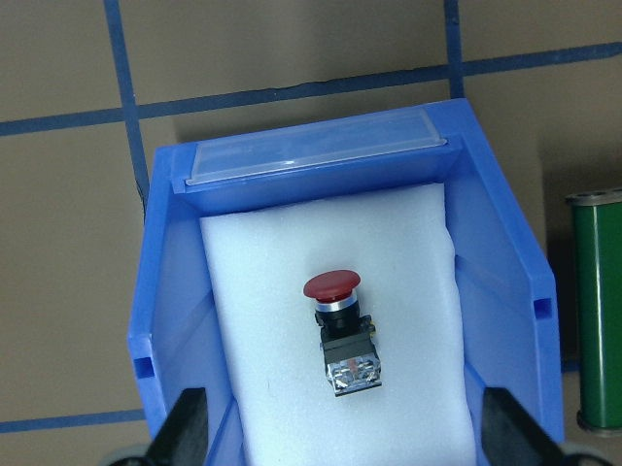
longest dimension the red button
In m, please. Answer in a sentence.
The true length of the red button, not its pixel size, is 0.037 metres.
